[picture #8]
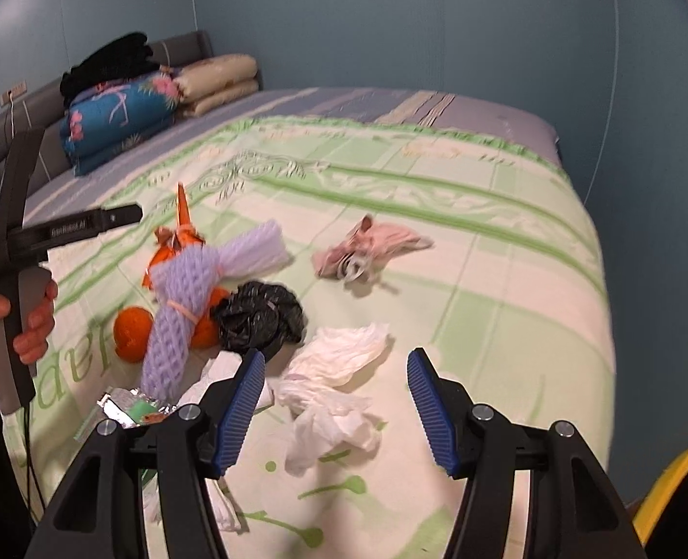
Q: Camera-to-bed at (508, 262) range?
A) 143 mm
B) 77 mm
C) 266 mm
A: C
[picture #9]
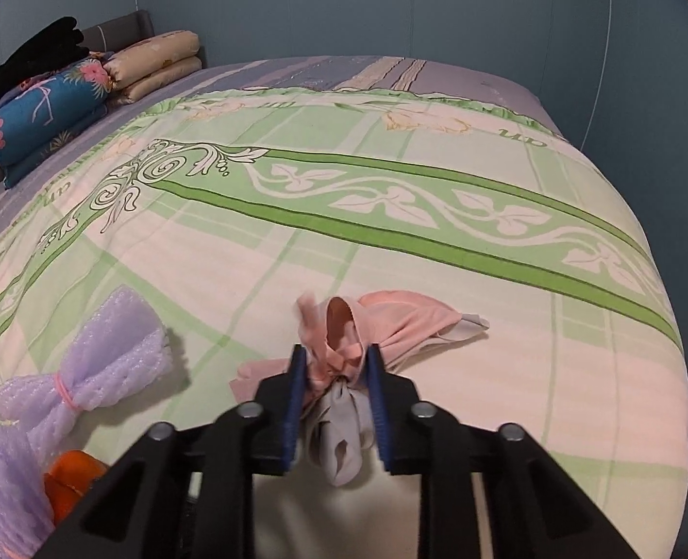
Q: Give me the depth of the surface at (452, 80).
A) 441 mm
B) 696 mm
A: B
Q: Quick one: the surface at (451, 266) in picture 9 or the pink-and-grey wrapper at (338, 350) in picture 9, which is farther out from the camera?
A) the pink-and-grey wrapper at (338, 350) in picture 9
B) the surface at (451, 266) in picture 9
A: B
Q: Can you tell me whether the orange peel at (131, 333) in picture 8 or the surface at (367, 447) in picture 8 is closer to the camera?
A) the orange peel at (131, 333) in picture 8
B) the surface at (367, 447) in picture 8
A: B
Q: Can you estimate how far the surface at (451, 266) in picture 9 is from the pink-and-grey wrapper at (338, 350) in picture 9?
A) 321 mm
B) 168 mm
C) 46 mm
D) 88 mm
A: D
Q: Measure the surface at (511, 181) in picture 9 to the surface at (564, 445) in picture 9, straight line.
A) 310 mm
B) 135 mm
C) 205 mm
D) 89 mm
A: C
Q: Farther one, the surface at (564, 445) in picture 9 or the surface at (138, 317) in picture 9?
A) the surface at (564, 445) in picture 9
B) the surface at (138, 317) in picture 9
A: B
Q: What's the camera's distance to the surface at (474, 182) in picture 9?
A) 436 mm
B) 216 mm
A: B
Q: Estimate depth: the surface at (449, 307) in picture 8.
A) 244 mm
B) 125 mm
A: A
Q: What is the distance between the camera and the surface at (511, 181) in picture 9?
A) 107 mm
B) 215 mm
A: B
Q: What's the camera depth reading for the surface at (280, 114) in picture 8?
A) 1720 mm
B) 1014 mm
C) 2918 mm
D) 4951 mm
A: B
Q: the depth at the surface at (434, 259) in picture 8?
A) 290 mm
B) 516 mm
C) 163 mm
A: A
